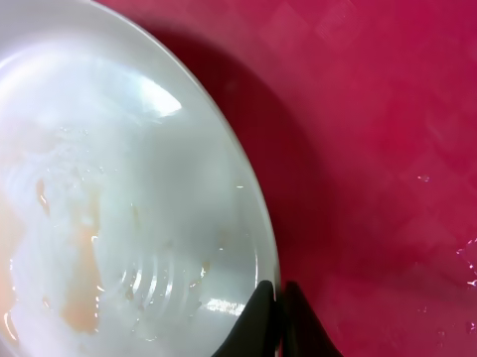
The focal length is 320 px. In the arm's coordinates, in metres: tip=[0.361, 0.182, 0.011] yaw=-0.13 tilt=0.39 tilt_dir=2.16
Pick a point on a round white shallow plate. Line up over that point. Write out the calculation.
Round white shallow plate: at (120, 251)
Going straight down, the gripper lands at: (289, 273)
Offset right in the picture ≈ -0.068 m
Offset up in the picture ≈ 0.001 m
Picture right, in the arm's axes = (cos(yaw), sin(yaw)) = (cos(-0.13), sin(-0.13)) = (0.992, -0.130)
Picture up, in the arm's axes = (-sin(yaw), cos(yaw)) = (0.130, 0.992)
Move = offset right × picture right + offset up × picture up = -0.068 × (0.992, -0.130) + 0.001 × (0.130, 0.992) = (-0.067, 0.010) m
Target = tip + move = (0.361, 0.182) + (-0.067, 0.010) = (0.294, 0.192) m
Length of the move = √((-0.067)² + 0.010²) = 0.068 m
Lined up to begin with (within 0.02 m)? 0.068 ≥ 0.02, so no
